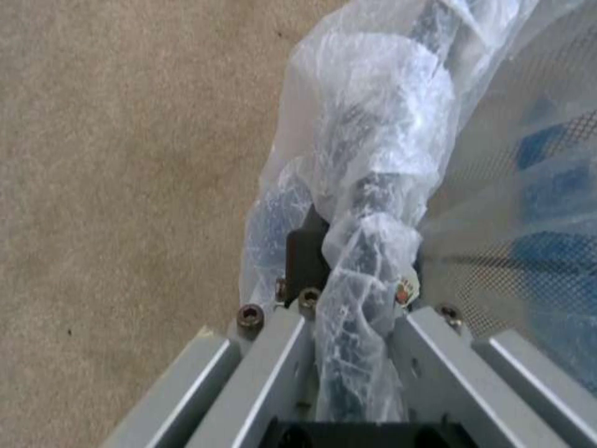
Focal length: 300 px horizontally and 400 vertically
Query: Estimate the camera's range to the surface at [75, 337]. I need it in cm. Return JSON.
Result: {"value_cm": 33.0}
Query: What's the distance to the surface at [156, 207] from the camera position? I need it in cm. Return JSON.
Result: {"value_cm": 36.7}
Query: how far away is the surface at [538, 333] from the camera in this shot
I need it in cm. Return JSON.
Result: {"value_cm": 20.3}
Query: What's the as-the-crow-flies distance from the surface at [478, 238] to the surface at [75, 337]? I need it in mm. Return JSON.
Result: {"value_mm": 405}
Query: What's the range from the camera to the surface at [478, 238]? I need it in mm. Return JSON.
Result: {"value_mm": 235}
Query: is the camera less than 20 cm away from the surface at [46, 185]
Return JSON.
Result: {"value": false}
